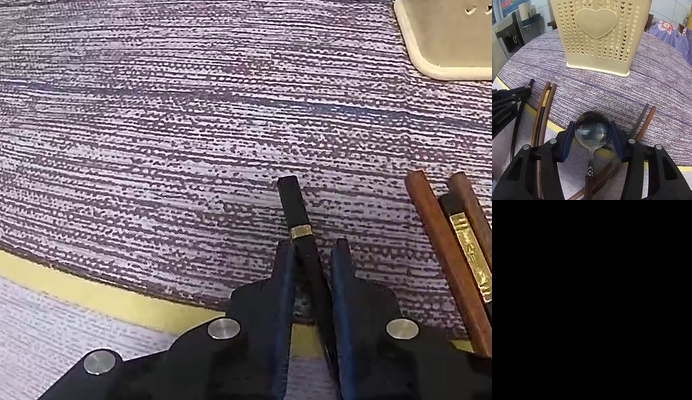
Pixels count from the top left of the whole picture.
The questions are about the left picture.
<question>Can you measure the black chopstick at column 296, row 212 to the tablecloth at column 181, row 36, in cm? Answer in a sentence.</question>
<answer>Going straight from the black chopstick at column 296, row 212 to the tablecloth at column 181, row 36 covers 11.4 centimetres.</answer>
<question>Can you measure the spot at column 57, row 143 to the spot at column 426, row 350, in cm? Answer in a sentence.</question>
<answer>Going straight from the spot at column 57, row 143 to the spot at column 426, row 350 covers 16.6 centimetres.</answer>
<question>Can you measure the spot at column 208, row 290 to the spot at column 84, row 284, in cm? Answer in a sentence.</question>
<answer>Going straight from the spot at column 208, row 290 to the spot at column 84, row 284 covers 4.8 centimetres.</answer>
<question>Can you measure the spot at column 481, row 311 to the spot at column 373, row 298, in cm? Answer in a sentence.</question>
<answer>Going straight from the spot at column 481, row 311 to the spot at column 373, row 298 covers 4.9 centimetres.</answer>
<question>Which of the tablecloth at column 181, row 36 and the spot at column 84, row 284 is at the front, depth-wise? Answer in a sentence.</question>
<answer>Between the tablecloth at column 181, row 36 and the spot at column 84, row 284, the one that comes first in depth is the spot at column 84, row 284.</answer>
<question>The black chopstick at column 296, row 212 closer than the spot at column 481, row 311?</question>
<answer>No</answer>
